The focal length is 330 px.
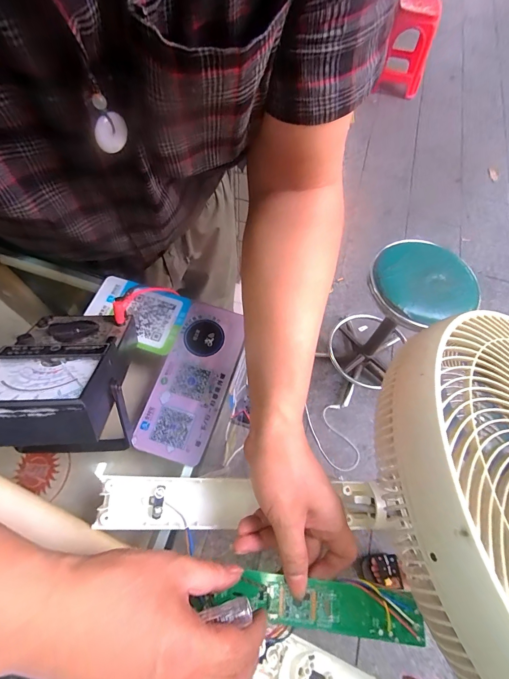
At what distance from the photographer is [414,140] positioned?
2.354m

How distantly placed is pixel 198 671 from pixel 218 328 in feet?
1.057

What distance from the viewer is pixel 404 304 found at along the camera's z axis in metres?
0.909

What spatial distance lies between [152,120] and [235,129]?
5.9 centimetres

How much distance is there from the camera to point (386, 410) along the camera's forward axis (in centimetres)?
29.4

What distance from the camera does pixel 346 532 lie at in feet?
0.950

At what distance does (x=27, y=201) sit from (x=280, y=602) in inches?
15.34

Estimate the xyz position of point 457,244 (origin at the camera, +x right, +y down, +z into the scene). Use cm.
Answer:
(113.0, -52.6, 183.4)

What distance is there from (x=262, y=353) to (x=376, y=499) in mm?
199

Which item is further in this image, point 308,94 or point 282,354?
point 282,354

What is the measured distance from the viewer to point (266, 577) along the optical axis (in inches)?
11.26

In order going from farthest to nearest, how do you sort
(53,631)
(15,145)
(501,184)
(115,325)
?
(501,184), (115,325), (15,145), (53,631)

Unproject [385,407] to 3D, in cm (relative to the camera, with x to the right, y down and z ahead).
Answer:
(11.8, 6.1, 29.7)

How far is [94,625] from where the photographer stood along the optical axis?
0.190 meters

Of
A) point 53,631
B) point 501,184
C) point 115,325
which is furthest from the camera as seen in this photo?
point 501,184

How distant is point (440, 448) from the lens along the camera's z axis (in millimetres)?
236

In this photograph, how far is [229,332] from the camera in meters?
0.436

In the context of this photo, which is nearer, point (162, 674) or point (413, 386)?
point (162, 674)

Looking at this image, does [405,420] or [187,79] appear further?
[405,420]

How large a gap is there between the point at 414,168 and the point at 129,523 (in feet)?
8.276

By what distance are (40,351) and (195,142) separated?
0.783 ft

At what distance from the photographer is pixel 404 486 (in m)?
0.249

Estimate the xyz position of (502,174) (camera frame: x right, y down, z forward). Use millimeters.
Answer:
(1666, -1111, 2214)
